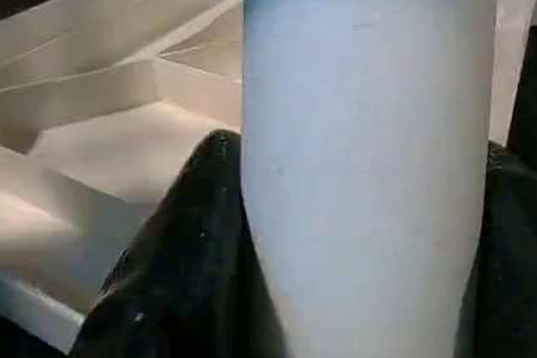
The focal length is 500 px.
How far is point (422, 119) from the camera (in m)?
0.069
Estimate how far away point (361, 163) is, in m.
0.069
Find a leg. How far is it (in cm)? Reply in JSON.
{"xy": [366, 127], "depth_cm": 6.9}
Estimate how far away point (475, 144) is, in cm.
7.5
